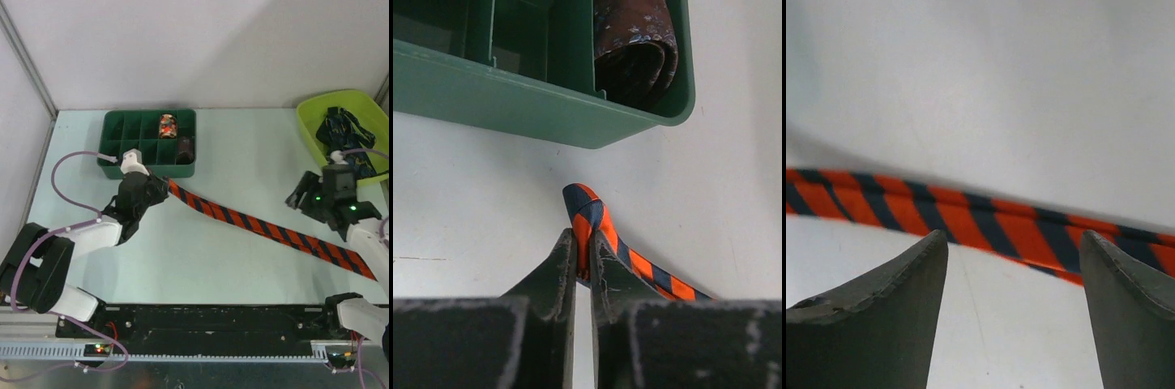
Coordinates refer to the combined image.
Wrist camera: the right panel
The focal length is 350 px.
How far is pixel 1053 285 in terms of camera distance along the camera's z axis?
10.45 inches

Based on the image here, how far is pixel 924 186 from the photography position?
0.311 m

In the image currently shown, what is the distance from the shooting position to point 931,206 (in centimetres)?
30.0

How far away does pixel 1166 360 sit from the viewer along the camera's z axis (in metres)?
0.061

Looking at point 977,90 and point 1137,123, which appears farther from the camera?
point 977,90

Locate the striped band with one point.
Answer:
(991,223)

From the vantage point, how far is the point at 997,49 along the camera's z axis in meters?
0.254

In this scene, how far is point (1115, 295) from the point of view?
93 mm

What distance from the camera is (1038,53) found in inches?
9.40

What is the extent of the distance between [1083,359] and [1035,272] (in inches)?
3.03

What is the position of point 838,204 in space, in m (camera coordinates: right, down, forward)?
(-0.133, 0.010, 0.344)

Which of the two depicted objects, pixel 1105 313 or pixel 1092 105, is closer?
pixel 1105 313

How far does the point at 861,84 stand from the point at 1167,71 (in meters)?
0.256

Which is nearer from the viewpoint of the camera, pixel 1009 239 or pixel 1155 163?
pixel 1155 163

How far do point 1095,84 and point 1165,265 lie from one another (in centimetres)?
12.5

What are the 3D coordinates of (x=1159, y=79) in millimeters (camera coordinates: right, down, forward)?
(110, -70, 203)

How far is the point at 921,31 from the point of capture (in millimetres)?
283
